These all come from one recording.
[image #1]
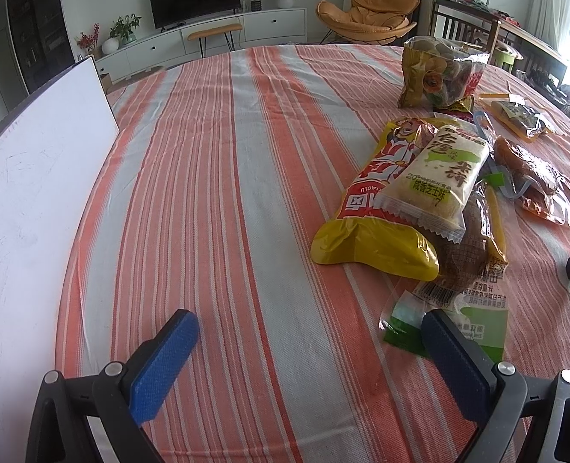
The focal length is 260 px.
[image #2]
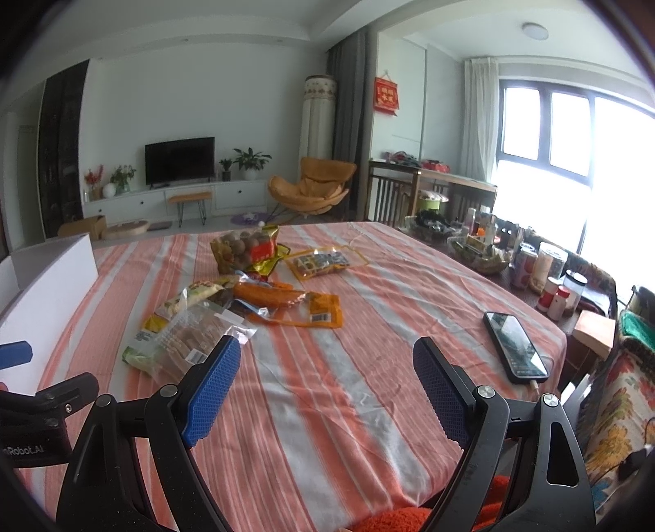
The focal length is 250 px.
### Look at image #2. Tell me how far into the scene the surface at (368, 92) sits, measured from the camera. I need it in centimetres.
~213.6 cm.

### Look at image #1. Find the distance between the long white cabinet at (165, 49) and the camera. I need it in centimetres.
~193.3 cm.

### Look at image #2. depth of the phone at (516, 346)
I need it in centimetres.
~29.3 cm.

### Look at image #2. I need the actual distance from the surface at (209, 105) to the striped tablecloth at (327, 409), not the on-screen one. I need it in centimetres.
~323.4 cm.

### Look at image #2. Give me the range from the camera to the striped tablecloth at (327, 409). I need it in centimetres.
~22.5 cm.

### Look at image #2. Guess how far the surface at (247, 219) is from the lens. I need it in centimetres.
~254.2 cm.

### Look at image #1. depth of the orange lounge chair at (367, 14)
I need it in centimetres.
~151.2 cm.

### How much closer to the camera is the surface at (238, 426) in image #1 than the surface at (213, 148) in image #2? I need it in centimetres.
241.4 cm.

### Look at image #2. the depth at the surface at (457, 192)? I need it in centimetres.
~292.1 cm.

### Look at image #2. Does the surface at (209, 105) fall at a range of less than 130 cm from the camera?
No.

